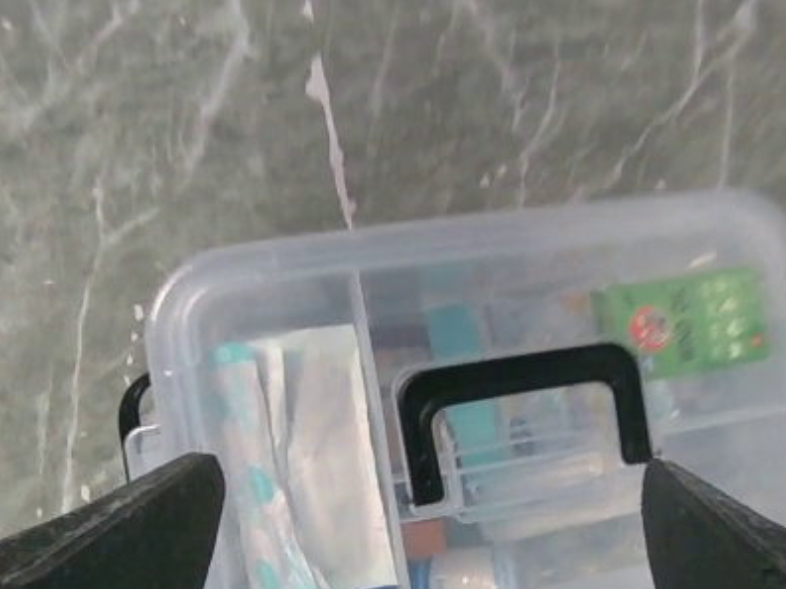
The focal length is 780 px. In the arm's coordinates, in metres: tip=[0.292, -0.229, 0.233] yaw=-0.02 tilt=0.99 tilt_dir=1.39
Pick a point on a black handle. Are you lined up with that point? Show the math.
Black handle: pixel (443, 387)
Where the gripper would land if lowered straight down: (400, 475)
Offset right in the image ≈ 0.012 m
Offset up in the image ≈ 0.026 m
Image right, in the arm's axes = (cos(yaw), sin(yaw)) = (cos(-0.02), sin(-0.02)) = (1.000, -0.020)
Image up, in the arm's axes = (-sin(yaw), cos(yaw)) = (0.020, 1.000)
Move = offset right × image right + offset up × image up = 0.012 × (1.000, -0.020) + 0.026 × (0.020, 1.000) = (0.013, 0.026) m
New position = tip + move = (0.292, -0.229) + (0.013, 0.026) = (0.305, -0.203) m
Length of the move = √(0.013² + 0.026²) = 0.029 m
Lined up (within 0.02 m)? 0.029 ≥ 0.02, so no
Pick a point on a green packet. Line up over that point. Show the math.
Green packet: pixel (685, 324)
Where the gripper would land if lowered straight down: (400, 475)
Offset right in the image ≈ 0.096 m
Offset up in the image ≈ 0.051 m
Image right, in the arm's axes = (cos(yaw), sin(yaw)) = (cos(-0.02), sin(-0.02)) = (1.000, -0.020)
Image up, in the arm's axes = (-sin(yaw), cos(yaw)) = (0.020, 1.000)
Move = offset right × image right + offset up × image up = 0.096 × (1.000, -0.020) + 0.051 × (0.020, 1.000) = (0.097, 0.049) m
New position = tip + move = (0.292, -0.229) + (0.097, 0.049) = (0.389, -0.180) m
Length of the move = √(0.097² + 0.049²) = 0.109 m
Lined up before moving (within 0.02 m)? 0.109 ≥ 0.02, so no
